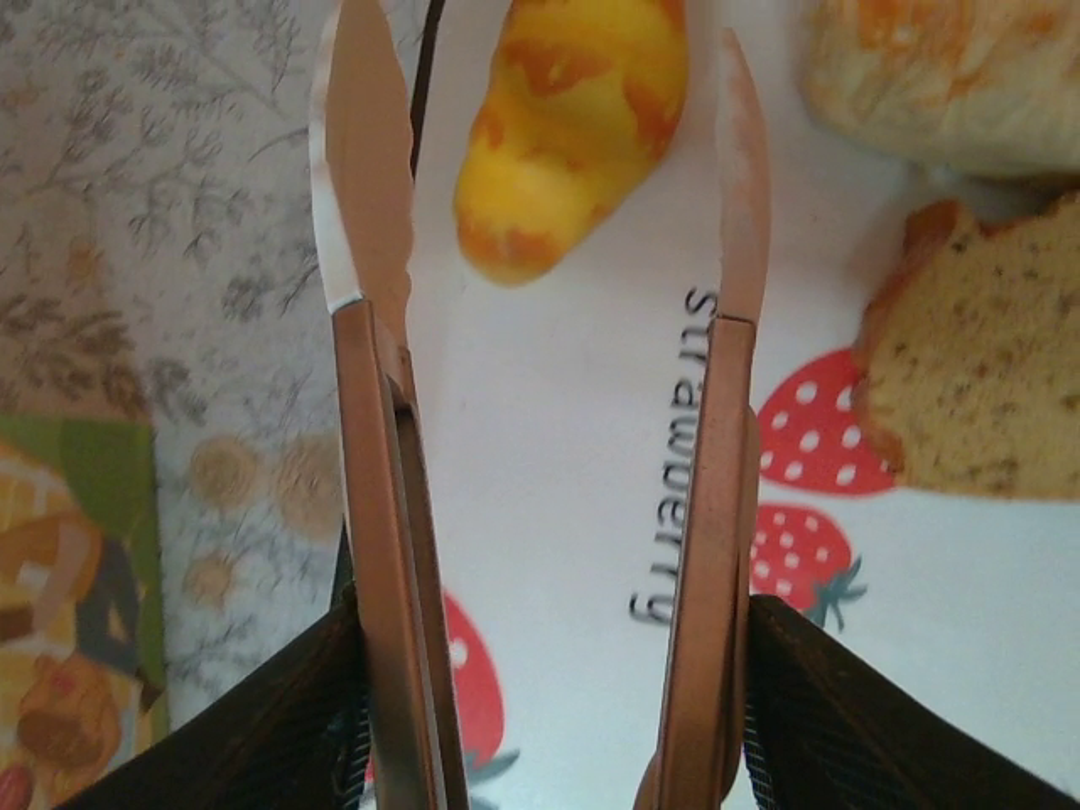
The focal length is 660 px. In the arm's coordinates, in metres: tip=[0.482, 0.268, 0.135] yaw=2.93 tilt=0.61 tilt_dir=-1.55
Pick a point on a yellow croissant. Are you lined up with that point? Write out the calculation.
Yellow croissant: at (574, 118)
Where the gripper would land, going straight down: (610, 555)
Gap right in the image ≈ -0.004 m
Gap up in the image ≈ 0.124 m
Image right, in the arm's axes = (cos(yaw), sin(yaw)) = (cos(2.93), sin(2.93)) = (-0.978, 0.210)
Image up, in the arm's axes = (-sin(yaw), cos(yaw)) = (-0.210, -0.978)
Move = gap right * image right + gap up * image up = -0.004 * (-0.978, 0.210) + 0.124 * (-0.210, -0.978) = (-0.022, -0.122) m
Goal = tip + move = (0.482, 0.268) + (-0.022, -0.122) = (0.460, 0.146) m
Distance to move = sqrt((-0.022)^2 + (-0.122)^2) = 0.124 m
Lined up (within 0.02 m)? 0.124 >= 0.02, so no
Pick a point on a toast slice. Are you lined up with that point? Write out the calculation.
Toast slice: at (988, 355)
Where the gripper would land, going straight down: (610, 555)
Gap right in the image ≈ 0.104 m
Gap up in the image ≈ 0.055 m
Image right, in the arm's axes = (cos(yaw), sin(yaw)) = (cos(2.93), sin(2.93)) = (-0.978, 0.210)
Image up, in the arm's axes = (-sin(yaw), cos(yaw)) = (-0.210, -0.978)
Move = gap right * image right + gap up * image up = 0.104 * (-0.978, 0.210) + 0.055 * (-0.210, -0.978) = (-0.113, -0.032) m
Goal = tip + move = (0.482, 0.268) + (-0.113, -0.032) = (0.369, 0.236) m
Distance to move = sqrt((-0.113)^2 + (-0.032)^2) = 0.117 m
Lined up (within 0.02 m)? 0.117 >= 0.02, so no
